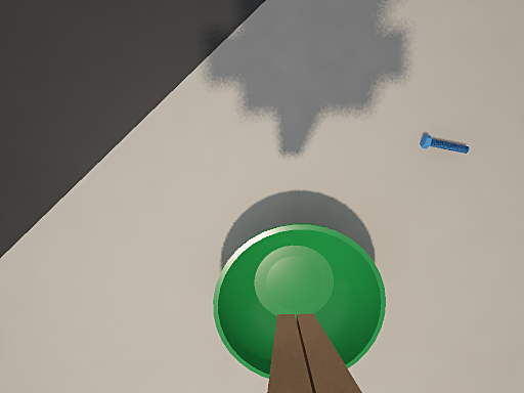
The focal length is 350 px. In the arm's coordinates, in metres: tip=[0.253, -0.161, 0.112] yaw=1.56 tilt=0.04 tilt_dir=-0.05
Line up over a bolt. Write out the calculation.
Bolt: pixel (442, 144)
Where the gripper would land: (278, 231)
Gap right in the image ≈ 0.108 m
Gap up in the image ≈ 0.050 m
Image right, in the arm's axes = (cos(yaw), sin(yaw)) = (cos(1.56), sin(1.56)) = (0.011, 1.000)
Image up, in the arm's axes = (-sin(yaw), cos(yaw)) = (-1.000, 0.011)
Move = gap right × image right + gap up × image up = 0.108 × (0.011, 1.000) + 0.050 × (-1.000, 0.011) = (-0.049, 0.109) m
New position = tip + move = (0.253, -0.161) + (-0.049, 0.109) = (0.204, -0.052) m
Length of the move = √((-0.049)² + 0.109²) = 0.120 m
Lined up to begin with (within 0.02 m)? 0.120 ≥ 0.02, so no
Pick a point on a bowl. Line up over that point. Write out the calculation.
Bowl: pixel (298, 288)
Where the gripper would land: (278, 231)
Gap right in the image ≈ 0.015 m
Gap up in the image ≈ -0.049 m
Image right, in the arm's axes = (cos(yaw), sin(yaw)) = (cos(1.56), sin(1.56)) = (0.011, 1.000)
Image up, in the arm's axes = (-sin(yaw), cos(yaw)) = (-1.000, 0.011)
Move = gap right × image right + gap up × image up = 0.015 × (0.011, 1.000) + (-0.049) × (-1.000, 0.011) = (0.049, 0.014) m
New position = tip + move = (0.253, -0.161) + (0.049, 0.014) = (0.302, -0.147) m
Length of the move = √(0.049² + 0.014²) = 0.051 m
Lined up to begin with (within 0.02 m)? 0.051 ≥ 0.02, so no
